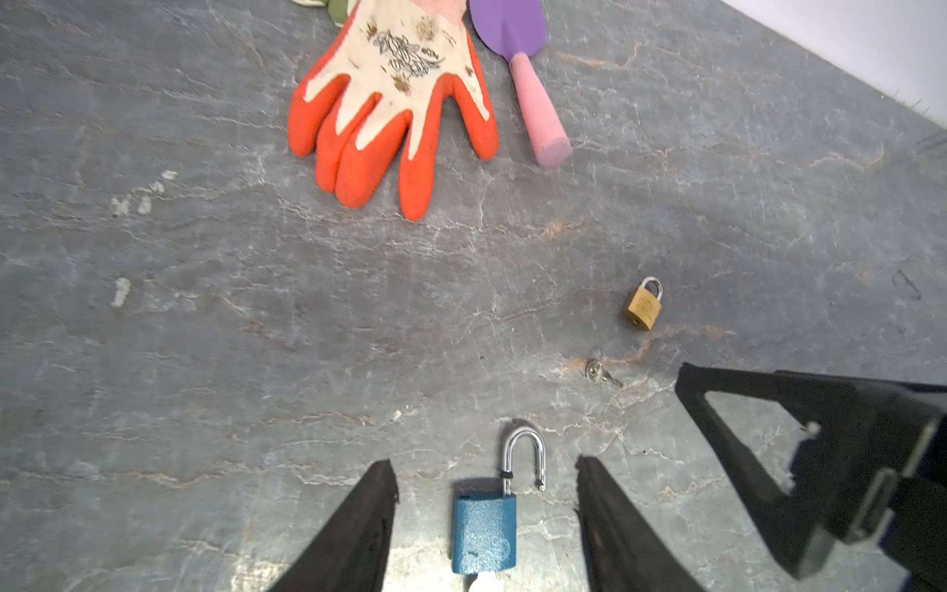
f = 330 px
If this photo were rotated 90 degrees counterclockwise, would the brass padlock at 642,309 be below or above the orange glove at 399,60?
Above

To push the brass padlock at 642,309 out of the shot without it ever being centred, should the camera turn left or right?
Left

